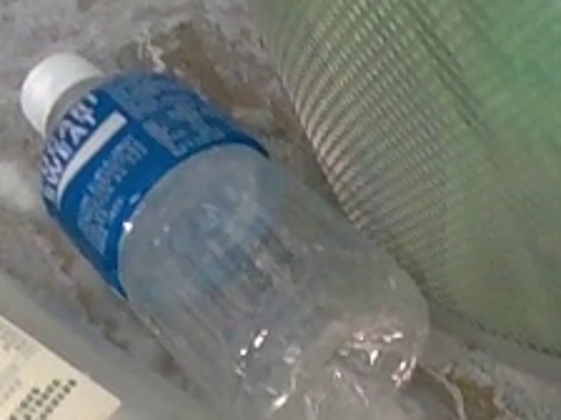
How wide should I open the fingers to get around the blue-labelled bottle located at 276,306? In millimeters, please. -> 57
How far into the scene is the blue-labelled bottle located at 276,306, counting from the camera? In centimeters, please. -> 25.4
